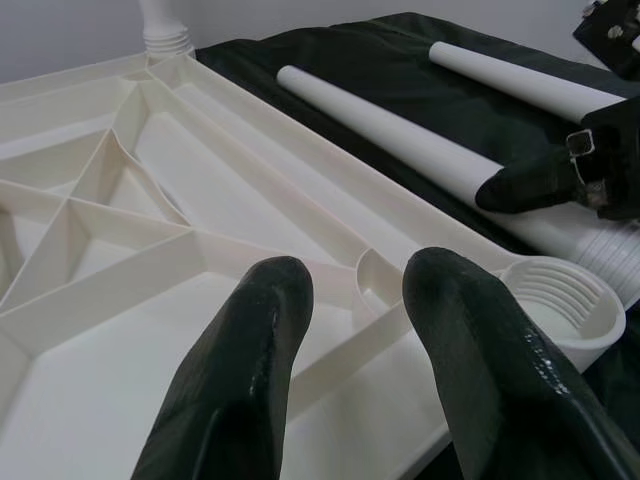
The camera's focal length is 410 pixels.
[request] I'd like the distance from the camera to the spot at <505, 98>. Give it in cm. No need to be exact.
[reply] 43cm
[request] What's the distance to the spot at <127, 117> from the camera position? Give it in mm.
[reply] 381mm
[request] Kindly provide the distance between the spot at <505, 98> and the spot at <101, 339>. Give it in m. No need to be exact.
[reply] 0.43m
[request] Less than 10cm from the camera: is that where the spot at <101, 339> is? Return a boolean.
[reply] False
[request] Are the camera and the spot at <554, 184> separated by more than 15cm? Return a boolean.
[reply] True
